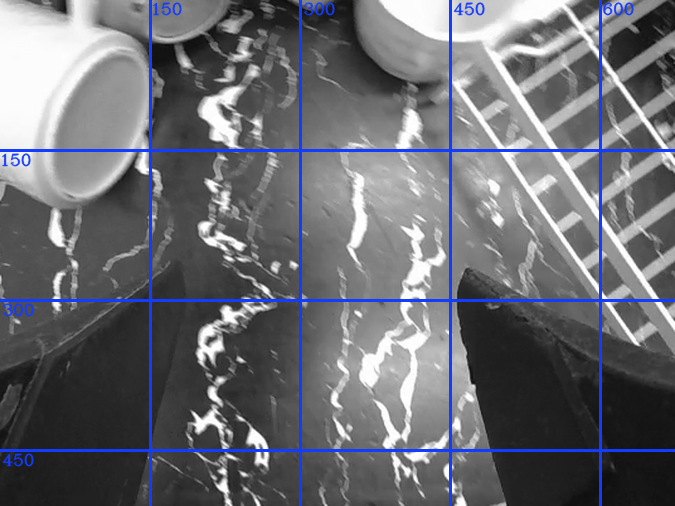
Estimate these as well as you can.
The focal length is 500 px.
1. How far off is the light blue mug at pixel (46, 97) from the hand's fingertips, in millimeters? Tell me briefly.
Looks like 167 mm.
